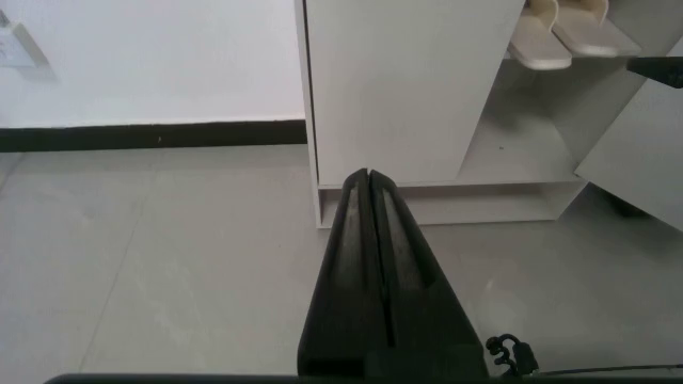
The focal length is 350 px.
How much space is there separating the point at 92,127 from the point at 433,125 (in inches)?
23.83

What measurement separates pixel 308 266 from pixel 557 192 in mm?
416

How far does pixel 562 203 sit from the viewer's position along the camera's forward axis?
21.67 inches

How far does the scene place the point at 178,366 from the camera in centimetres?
45.0

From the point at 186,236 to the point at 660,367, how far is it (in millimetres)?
710

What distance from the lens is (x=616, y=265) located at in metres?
0.547

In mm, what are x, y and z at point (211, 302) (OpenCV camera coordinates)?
(-185, 152, 502)

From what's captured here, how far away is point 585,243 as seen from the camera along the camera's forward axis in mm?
568

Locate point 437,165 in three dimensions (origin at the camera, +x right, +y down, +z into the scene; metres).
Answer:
(0.131, -0.043, 0.466)

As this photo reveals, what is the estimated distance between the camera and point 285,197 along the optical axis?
613 mm

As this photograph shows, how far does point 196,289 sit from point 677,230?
0.798m

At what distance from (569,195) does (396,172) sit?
0.285 metres

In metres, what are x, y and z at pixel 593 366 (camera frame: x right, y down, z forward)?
(0.339, 0.225, 0.456)

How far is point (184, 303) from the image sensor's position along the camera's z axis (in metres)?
0.501

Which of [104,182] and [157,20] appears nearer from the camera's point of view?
[157,20]

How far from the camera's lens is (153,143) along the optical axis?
0.660 m

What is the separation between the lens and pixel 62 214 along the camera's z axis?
0.586 meters

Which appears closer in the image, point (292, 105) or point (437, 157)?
point (437, 157)

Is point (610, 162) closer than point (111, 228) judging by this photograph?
Yes

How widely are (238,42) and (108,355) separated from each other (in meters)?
0.481

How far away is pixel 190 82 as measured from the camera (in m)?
0.578
